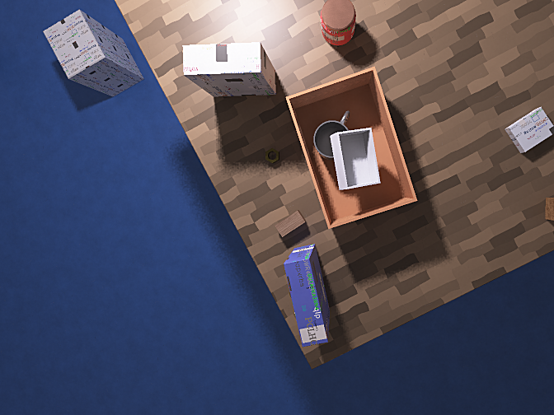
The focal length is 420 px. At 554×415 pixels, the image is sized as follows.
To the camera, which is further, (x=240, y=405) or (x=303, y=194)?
(x=240, y=405)

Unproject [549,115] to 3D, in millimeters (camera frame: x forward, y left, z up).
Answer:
(933, -640, 216)

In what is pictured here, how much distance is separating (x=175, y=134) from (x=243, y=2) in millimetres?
1097

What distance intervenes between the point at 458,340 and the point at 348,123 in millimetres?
1390

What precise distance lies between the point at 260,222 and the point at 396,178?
351mm

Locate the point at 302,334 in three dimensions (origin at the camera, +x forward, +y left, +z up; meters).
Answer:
(0.829, -0.052, -0.254)

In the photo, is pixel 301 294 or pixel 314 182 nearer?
pixel 301 294

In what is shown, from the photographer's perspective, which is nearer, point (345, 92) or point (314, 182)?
point (314, 182)

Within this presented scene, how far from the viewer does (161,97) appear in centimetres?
203.3

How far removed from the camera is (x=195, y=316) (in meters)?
2.064

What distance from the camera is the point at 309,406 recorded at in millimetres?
2006

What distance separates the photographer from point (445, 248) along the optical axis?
0.983 metres

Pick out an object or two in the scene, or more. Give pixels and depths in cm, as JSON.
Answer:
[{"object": "block", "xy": [290, 223], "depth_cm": 100.4}, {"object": "box", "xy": [531, 130], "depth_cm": 91.5}, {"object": "jar", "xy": [338, 21], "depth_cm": 89.6}]

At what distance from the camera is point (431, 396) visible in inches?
75.54

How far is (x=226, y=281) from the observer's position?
2.033 m

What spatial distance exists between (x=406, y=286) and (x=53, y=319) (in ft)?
6.155

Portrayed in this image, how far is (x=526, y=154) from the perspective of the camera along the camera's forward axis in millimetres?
944

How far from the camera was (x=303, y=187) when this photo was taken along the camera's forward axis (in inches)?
40.36
